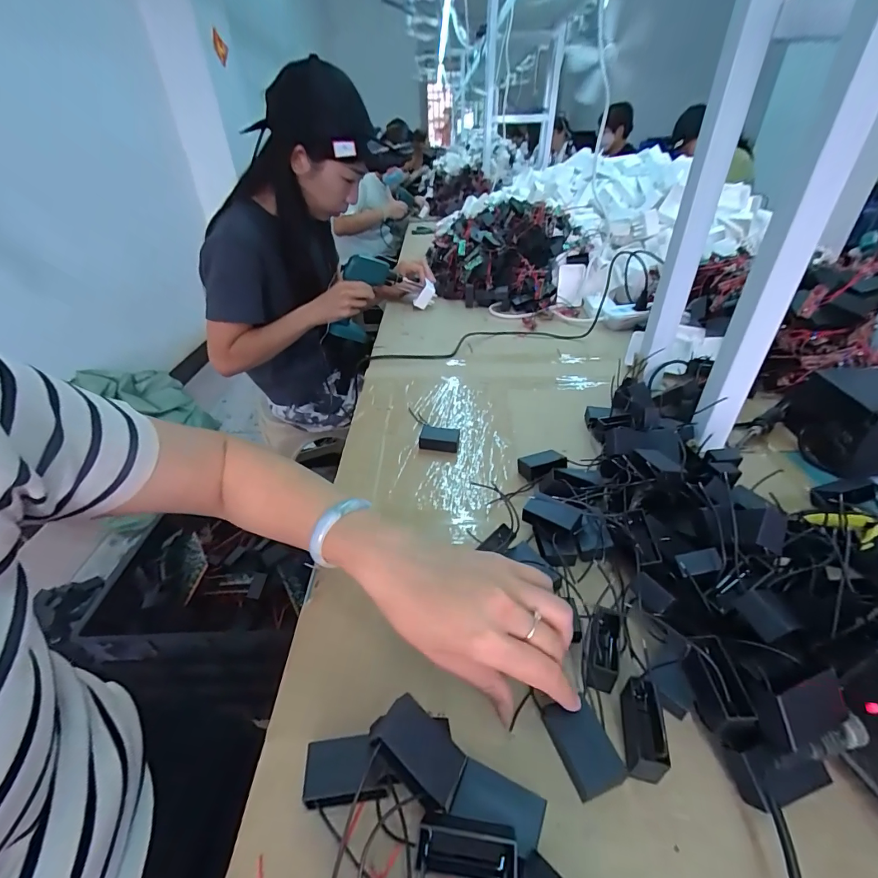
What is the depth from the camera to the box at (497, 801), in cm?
23.6
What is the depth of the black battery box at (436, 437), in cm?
52.6
